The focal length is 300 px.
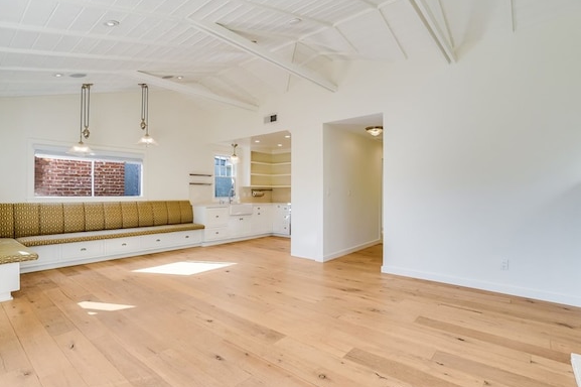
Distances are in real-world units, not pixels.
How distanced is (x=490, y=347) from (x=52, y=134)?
6.40m

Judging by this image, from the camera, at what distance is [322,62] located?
4.78 metres

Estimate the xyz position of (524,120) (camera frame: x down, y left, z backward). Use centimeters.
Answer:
(-81, -259, -342)

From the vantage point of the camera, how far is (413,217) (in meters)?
4.20

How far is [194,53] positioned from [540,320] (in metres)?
4.71

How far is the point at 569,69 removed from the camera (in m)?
3.19

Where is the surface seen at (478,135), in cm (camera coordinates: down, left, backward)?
(-69, -226, -369)

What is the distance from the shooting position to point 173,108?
6.53 metres

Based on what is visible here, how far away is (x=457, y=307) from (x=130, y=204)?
17.9 ft

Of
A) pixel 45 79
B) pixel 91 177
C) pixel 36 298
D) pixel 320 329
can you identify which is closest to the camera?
pixel 320 329

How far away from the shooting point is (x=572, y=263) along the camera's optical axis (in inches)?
125

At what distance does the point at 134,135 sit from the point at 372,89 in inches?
179

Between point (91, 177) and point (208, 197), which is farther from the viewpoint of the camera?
point (208, 197)

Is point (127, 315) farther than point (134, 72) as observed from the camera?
No

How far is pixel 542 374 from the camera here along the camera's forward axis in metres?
1.97

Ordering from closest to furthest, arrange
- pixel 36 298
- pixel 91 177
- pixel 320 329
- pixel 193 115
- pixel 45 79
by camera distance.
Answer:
1. pixel 320 329
2. pixel 36 298
3. pixel 45 79
4. pixel 91 177
5. pixel 193 115

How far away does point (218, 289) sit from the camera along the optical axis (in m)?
3.56

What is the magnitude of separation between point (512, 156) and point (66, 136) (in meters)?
6.54

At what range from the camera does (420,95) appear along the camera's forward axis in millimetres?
4096

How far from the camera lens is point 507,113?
350 centimetres

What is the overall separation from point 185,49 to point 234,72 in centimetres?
175

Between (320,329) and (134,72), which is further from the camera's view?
(134,72)

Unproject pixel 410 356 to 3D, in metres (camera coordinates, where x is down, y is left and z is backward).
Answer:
(1.16, -0.85, -2.15)
